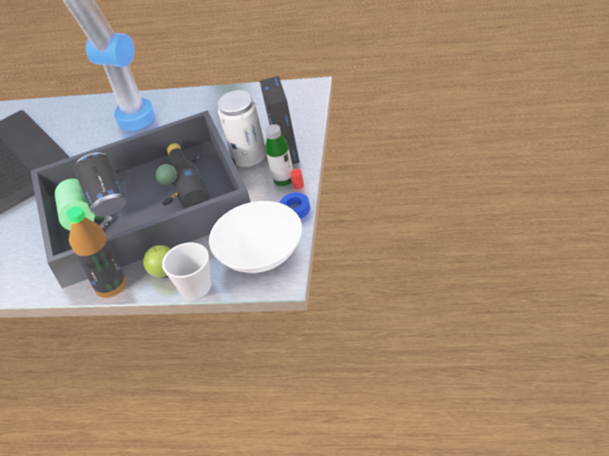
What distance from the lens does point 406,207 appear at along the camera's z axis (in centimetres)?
245.4

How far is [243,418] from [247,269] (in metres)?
0.696

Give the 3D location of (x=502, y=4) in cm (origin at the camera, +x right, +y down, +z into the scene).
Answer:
(78.3, -88.8, 317.7)

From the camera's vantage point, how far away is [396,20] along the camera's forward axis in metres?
3.213

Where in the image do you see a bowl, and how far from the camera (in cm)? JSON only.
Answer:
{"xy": [256, 236], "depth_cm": 156.5}

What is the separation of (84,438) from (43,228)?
0.713 m

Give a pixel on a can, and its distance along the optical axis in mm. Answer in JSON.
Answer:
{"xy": [100, 184], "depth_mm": 1566}

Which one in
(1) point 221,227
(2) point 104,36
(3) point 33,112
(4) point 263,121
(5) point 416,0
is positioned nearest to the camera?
(1) point 221,227

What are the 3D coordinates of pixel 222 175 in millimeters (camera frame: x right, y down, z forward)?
(-175, -111, 1714)

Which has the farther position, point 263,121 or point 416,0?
point 416,0

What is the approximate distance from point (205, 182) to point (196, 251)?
26.7cm

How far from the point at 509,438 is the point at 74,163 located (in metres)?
1.165

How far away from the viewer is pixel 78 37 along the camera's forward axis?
350.5cm

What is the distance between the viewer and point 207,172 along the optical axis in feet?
5.673

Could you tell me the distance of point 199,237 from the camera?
1593mm

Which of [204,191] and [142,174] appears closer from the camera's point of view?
[204,191]

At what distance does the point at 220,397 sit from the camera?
2.065 meters

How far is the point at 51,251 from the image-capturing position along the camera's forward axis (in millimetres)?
1520

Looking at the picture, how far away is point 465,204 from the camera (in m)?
2.422
